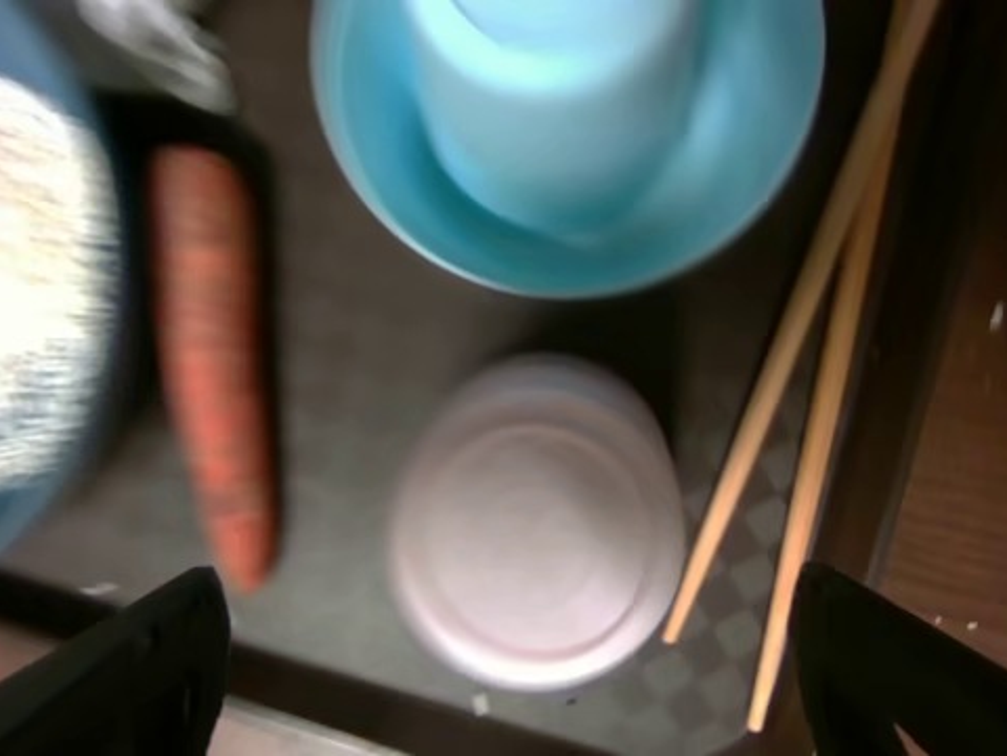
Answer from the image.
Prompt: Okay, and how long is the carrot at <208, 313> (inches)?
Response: 5.0in

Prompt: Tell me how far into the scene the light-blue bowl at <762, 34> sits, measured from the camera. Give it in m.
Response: 0.162m

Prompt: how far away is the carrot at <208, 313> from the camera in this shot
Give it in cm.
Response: 19.3cm

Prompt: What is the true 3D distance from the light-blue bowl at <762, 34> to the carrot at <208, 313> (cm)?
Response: 16.2cm

